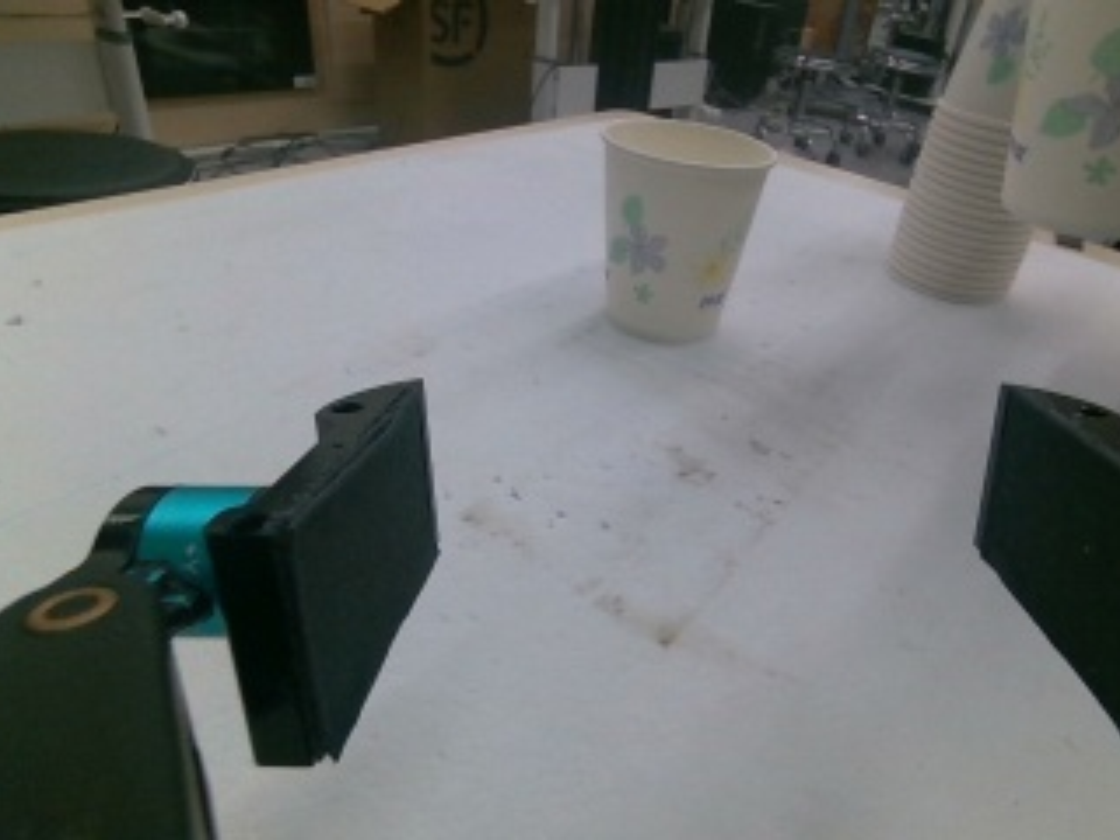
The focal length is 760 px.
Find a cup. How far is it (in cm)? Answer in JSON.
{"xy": [684, 166], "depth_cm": 28.5}
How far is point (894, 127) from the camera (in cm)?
346.7
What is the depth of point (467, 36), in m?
2.402
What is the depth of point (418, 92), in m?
2.426
